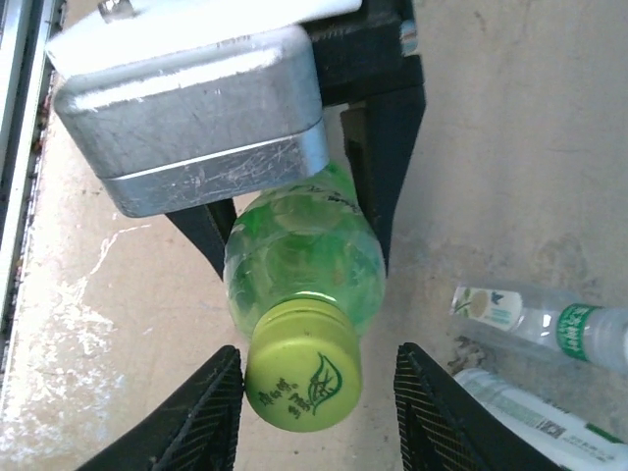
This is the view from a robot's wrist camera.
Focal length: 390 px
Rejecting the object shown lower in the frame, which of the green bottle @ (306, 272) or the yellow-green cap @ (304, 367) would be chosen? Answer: The green bottle
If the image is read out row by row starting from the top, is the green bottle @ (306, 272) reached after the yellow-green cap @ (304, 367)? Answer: No
